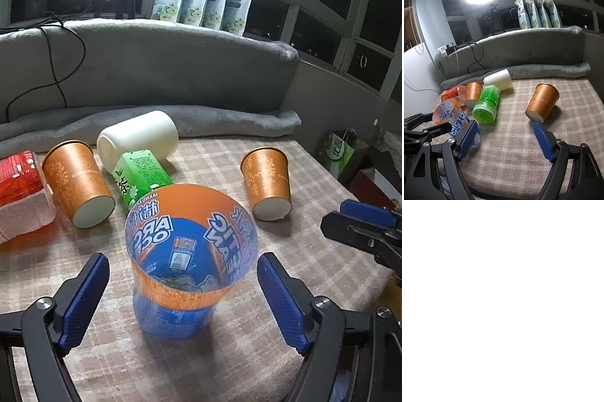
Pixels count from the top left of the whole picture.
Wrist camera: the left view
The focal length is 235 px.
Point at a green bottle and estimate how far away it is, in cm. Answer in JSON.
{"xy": [141, 179], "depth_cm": 23.7}
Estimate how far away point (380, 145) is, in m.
0.835
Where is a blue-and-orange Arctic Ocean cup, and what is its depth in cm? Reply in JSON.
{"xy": [190, 264], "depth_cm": 11.1}
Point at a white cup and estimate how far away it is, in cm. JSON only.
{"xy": [139, 141], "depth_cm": 28.3}
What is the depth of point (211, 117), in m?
0.411
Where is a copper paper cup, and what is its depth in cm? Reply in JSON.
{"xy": [78, 184], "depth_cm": 21.9}
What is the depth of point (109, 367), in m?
0.145
